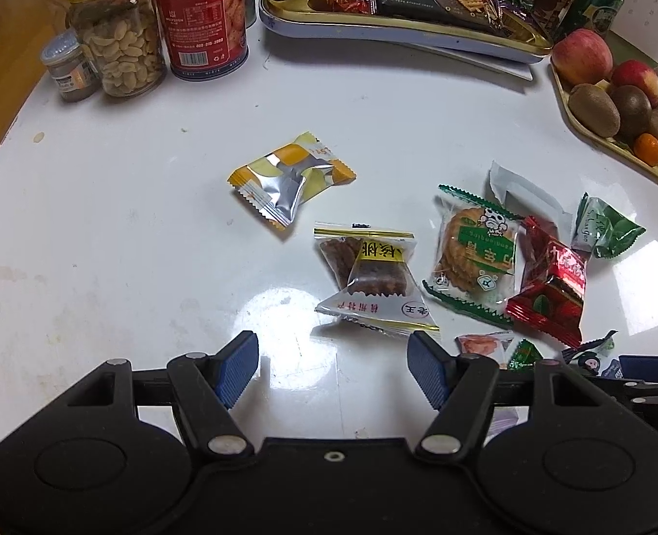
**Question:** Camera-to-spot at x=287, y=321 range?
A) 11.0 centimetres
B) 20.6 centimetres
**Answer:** B

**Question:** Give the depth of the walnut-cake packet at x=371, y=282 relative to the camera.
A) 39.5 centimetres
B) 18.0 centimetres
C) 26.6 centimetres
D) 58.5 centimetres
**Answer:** B

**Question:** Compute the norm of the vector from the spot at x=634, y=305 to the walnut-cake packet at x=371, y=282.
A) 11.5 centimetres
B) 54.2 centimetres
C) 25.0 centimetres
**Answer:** C

